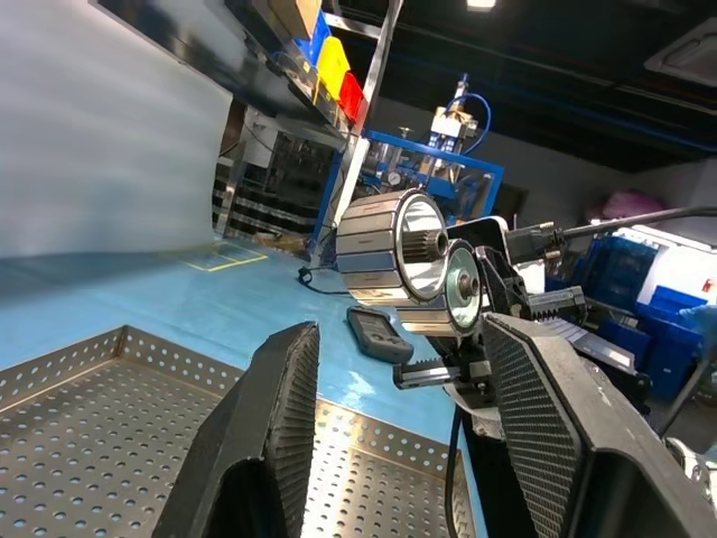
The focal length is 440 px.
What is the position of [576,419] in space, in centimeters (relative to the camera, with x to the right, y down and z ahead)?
(3.1, 2.1, 6.5)

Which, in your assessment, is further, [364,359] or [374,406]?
[364,359]

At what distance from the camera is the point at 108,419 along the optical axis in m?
0.388

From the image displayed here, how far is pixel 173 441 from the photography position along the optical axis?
38.7 centimetres

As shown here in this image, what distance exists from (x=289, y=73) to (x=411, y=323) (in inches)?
27.49

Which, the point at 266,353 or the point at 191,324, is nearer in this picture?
the point at 266,353

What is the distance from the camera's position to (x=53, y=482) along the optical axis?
304 mm

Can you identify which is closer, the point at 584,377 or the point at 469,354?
the point at 584,377

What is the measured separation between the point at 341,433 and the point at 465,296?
0.335m

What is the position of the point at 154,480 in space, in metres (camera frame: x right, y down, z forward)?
(-0.159, 0.160, 0.340)

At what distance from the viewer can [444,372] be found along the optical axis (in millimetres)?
206

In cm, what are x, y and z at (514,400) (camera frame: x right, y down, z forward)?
(3.0, 2.5, 8.6)

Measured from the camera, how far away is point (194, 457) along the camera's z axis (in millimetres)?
65

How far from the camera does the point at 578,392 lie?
2.72 inches

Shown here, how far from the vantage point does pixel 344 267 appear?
17.0cm

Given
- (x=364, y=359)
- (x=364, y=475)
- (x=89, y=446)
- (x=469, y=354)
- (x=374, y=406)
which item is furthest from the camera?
(x=364, y=359)

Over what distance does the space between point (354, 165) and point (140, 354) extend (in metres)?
0.943

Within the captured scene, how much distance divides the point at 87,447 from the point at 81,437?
0.014 metres

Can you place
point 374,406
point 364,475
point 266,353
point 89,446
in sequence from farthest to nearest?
point 374,406 > point 364,475 > point 89,446 > point 266,353

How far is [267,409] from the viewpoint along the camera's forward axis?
0.070 meters

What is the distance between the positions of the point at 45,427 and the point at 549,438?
40.8 cm

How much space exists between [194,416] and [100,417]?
8.2cm

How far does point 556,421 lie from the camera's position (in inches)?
2.70
